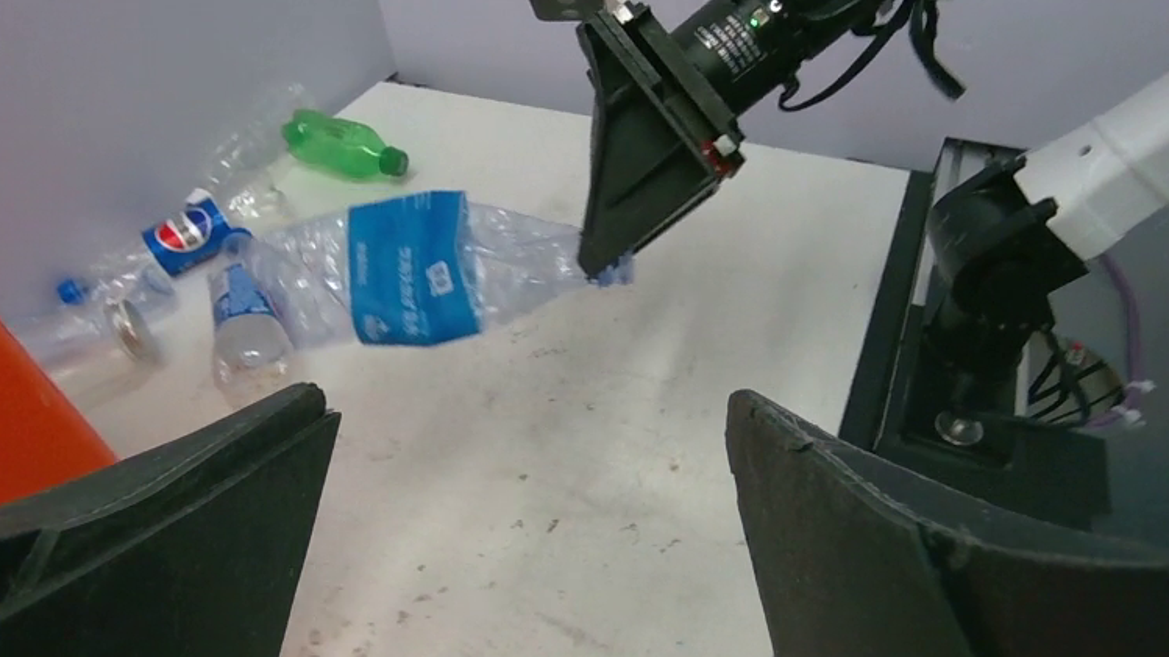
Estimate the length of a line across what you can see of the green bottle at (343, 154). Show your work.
True span: about 5.9 cm
Opposite edges: (338, 172), (352, 122)
Span in the image = sqrt((352 - 338)^2 + (172 - 122)^2) = 52 px
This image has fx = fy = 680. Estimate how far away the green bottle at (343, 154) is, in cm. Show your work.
Distance from the camera = focal length * true span / span in the image = 680 * 5.9 / 52 = 77.2 cm
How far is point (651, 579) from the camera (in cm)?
43.1
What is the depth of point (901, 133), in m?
0.730
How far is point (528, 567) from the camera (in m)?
0.444
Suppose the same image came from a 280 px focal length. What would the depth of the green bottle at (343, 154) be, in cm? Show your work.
Distance from the camera = focal length * true span / span in the image = 280 * 5.9 / 52 = 31.8 cm
